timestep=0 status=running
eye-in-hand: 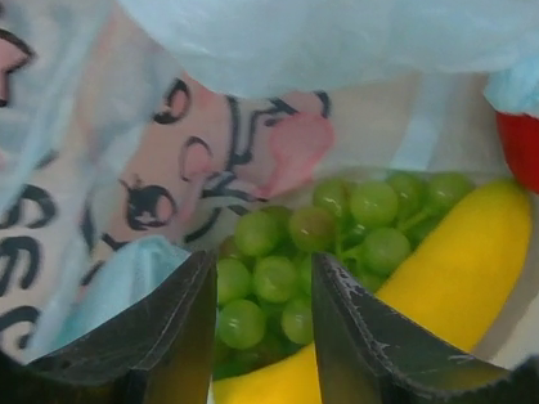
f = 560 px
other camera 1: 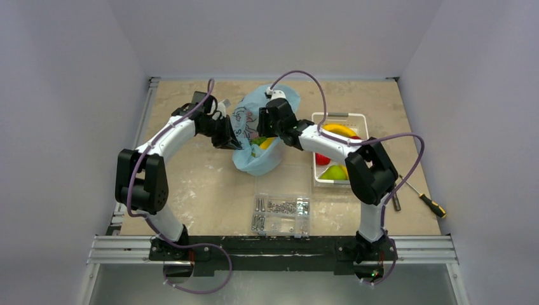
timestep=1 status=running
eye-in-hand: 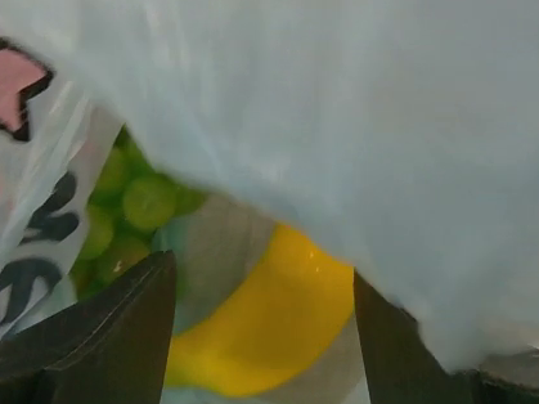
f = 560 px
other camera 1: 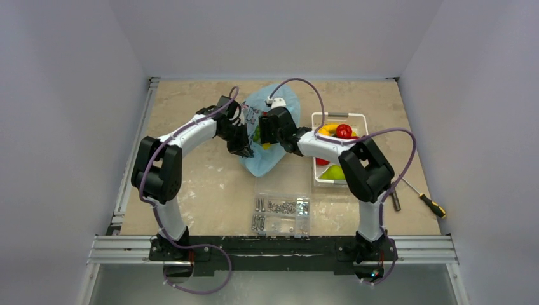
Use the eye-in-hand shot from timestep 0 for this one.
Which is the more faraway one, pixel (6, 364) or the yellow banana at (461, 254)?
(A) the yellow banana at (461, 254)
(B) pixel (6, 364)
(A)
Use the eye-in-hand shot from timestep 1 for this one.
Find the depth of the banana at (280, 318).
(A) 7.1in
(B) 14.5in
(A)
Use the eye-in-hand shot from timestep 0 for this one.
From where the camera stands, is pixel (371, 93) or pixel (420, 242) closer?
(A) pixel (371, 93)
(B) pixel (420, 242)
(B)
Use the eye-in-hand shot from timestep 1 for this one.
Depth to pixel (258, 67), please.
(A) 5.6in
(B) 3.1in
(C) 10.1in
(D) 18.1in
(A)
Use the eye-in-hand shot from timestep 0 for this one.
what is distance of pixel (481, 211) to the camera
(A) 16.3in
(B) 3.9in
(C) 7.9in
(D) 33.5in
(C)
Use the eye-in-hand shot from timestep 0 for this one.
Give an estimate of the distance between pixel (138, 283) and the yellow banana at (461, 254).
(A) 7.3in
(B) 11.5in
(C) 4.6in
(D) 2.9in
(C)
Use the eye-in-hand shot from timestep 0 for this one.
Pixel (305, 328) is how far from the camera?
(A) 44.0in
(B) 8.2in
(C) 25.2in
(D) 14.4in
(B)
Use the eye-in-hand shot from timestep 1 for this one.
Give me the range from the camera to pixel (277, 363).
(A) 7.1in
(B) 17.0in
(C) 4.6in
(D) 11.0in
(A)
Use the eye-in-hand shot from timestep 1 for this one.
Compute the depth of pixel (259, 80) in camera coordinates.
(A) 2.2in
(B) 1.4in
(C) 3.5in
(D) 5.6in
(D)
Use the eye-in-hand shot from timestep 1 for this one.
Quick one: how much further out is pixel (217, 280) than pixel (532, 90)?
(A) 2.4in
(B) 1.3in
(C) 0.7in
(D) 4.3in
(A)
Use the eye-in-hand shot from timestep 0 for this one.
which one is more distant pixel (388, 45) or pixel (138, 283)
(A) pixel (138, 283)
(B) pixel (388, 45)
(A)
